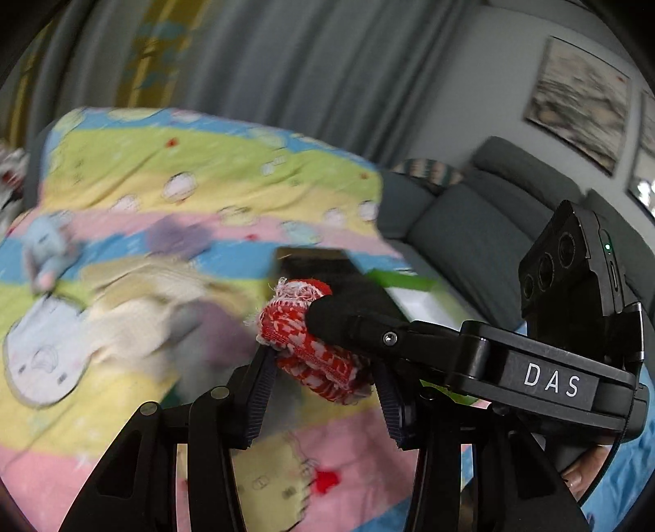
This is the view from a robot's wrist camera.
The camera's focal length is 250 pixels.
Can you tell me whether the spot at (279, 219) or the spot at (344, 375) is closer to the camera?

the spot at (344, 375)

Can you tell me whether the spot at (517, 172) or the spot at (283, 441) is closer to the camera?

the spot at (283, 441)

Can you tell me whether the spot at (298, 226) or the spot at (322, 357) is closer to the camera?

the spot at (322, 357)

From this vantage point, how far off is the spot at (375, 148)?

1254 millimetres

